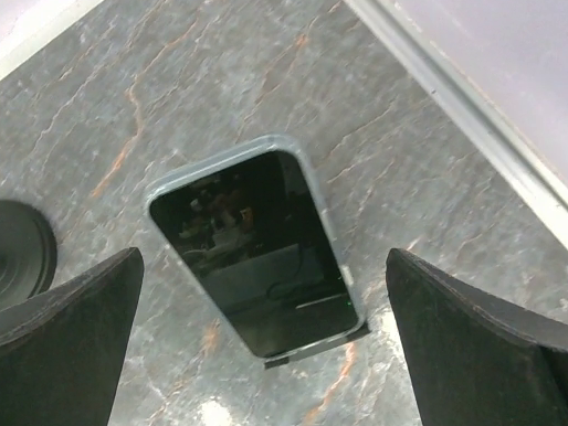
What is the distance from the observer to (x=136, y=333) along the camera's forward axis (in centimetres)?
36.5

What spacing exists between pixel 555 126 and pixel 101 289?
32.7 centimetres

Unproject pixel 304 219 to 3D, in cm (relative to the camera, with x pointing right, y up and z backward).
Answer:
(0.9, -0.3, -20.0)

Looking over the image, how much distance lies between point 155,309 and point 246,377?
0.314 ft

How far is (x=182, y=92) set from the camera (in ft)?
1.284

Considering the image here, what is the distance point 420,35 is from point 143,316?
0.342 metres

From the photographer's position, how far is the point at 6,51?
0.431m

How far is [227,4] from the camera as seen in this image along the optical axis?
398 mm

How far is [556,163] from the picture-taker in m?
0.337

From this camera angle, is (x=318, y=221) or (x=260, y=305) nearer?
(x=318, y=221)

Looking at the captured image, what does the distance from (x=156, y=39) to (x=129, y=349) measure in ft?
0.936

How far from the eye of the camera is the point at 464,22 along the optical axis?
1.076ft

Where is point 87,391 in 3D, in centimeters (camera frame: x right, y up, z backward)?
(-4.8, -4.4, -10.5)

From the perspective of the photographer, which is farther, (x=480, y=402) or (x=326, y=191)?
(x=326, y=191)

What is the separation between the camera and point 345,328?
263mm

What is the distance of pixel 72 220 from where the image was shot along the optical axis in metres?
0.388

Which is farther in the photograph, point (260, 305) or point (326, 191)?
point (326, 191)
